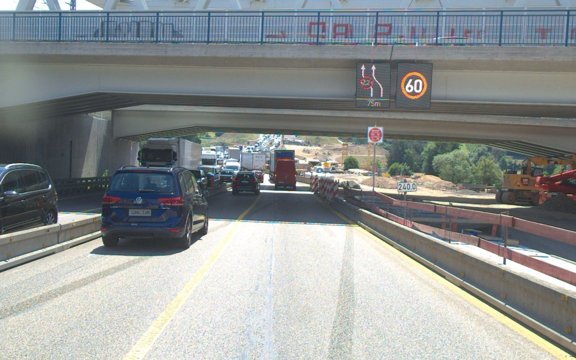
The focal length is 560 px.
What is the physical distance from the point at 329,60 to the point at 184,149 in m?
28.0

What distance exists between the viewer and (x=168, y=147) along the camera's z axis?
4423 centimetres

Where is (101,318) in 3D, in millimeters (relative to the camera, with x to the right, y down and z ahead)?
(-2019, 1432, 6081)

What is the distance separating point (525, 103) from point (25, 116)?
26688 mm

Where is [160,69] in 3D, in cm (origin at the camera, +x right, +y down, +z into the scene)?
(-575, -475, 2529)

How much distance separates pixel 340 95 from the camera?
23574mm

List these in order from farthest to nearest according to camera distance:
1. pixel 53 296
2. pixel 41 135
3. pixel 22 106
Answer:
pixel 41 135 → pixel 22 106 → pixel 53 296

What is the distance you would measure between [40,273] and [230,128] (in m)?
52.0

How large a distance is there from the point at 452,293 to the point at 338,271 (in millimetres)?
2172

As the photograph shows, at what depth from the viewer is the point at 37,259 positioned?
973 centimetres

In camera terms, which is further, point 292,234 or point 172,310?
point 292,234

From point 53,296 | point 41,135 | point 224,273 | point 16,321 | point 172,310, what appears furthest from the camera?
point 41,135

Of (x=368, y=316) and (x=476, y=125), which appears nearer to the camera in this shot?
(x=368, y=316)

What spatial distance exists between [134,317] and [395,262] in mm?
5682

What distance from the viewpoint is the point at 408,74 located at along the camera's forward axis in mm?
21312

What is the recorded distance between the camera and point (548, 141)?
4951 centimetres

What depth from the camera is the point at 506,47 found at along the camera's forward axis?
810 inches

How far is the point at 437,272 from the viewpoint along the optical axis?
30.7ft

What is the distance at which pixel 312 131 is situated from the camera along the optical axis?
5613 centimetres

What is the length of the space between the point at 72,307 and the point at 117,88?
20767 millimetres

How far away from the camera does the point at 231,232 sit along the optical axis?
15.1 meters

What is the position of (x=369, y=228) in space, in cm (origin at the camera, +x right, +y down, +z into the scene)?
(241, 137, 1641)

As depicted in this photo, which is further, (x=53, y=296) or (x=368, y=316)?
(x=53, y=296)
